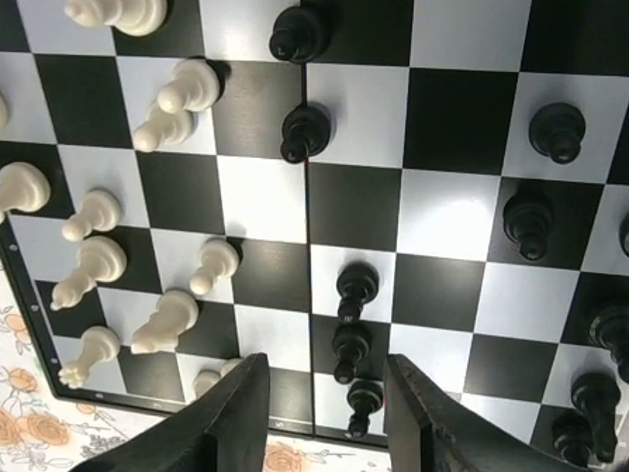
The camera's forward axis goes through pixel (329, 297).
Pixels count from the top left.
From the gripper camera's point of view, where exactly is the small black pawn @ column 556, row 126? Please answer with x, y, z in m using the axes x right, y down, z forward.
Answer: [0.064, -0.048, 0.154]
